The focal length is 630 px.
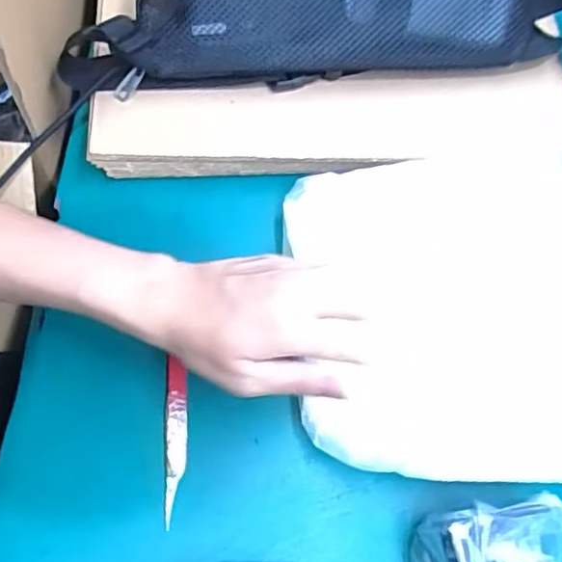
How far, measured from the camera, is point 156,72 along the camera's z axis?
0.472 m

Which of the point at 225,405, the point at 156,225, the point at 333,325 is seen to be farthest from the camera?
the point at 156,225

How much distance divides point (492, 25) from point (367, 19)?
9.1 centimetres

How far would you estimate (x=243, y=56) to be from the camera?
0.475 metres

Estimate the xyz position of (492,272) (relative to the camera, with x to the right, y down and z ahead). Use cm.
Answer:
(14.9, -0.6, 50.3)

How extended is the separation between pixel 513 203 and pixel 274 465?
0.266 meters

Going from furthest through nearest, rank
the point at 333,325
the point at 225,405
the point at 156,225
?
1. the point at 156,225
2. the point at 225,405
3. the point at 333,325

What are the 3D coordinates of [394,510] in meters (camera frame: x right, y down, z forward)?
(0.071, 0.154, 0.442)

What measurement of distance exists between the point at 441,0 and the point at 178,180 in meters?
0.233

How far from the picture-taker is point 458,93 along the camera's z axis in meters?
0.522

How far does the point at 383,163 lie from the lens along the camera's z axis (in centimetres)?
49.6

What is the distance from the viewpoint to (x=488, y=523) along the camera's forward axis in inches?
14.99

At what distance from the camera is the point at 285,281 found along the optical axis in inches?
14.72

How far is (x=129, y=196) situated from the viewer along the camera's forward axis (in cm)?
50.8

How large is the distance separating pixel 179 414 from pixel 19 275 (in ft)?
0.489

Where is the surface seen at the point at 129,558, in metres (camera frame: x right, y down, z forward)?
(-0.103, 0.185, 0.408)

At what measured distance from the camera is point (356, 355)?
38.1 centimetres

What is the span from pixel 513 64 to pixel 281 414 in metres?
0.327

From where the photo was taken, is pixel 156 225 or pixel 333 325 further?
pixel 156 225

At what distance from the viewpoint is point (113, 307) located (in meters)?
0.379

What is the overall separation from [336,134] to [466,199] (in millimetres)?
108

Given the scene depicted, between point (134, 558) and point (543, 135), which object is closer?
point (134, 558)
